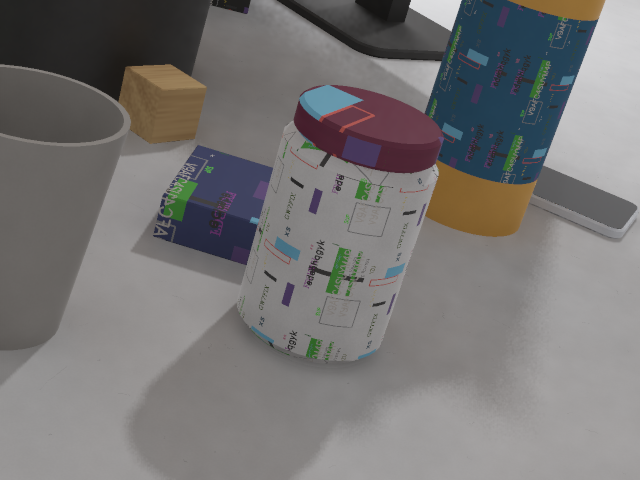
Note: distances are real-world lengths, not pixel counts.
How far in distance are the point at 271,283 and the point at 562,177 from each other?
41.3 cm

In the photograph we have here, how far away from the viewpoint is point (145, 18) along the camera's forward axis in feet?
2.62

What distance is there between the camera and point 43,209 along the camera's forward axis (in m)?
0.49

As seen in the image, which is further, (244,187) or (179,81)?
(179,81)

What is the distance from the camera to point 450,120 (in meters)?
0.77

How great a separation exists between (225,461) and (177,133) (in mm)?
343

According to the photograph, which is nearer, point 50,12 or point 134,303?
point 134,303

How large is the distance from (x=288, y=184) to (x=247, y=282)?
63 millimetres

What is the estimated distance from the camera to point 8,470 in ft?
1.49

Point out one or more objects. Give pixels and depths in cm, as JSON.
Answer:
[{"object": "box", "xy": [214, 204], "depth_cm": 65.5}]

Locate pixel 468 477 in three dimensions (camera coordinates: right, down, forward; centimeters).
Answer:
(6.7, 10.8, 53.3)

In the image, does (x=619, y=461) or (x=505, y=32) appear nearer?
(x=619, y=461)

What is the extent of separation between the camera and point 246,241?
0.65 m

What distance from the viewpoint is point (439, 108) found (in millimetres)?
777

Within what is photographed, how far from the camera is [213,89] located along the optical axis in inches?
35.76

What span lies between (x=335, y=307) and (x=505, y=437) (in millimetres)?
105

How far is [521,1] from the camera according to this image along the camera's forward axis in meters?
0.72

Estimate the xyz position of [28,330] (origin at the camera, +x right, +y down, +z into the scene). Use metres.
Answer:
(-0.130, 0.040, 0.524)
